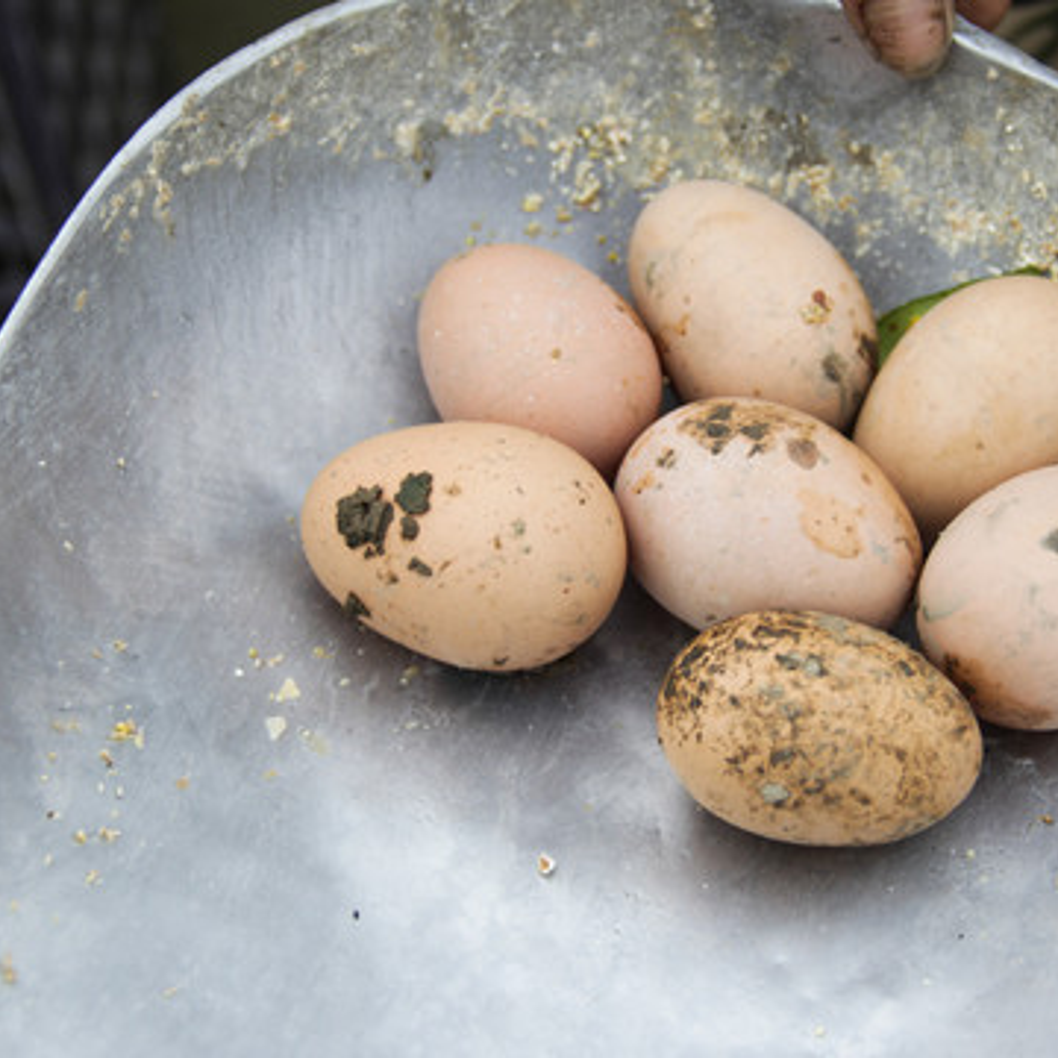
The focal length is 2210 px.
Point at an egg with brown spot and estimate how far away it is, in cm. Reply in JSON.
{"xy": [468, 542], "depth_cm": 37.3}
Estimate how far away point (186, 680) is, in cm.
39.1
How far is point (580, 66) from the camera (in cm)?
43.3
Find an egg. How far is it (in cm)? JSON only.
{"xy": [815, 730], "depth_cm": 35.9}
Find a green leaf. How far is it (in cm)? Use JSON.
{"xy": [924, 304], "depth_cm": 42.0}
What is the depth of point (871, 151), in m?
0.432
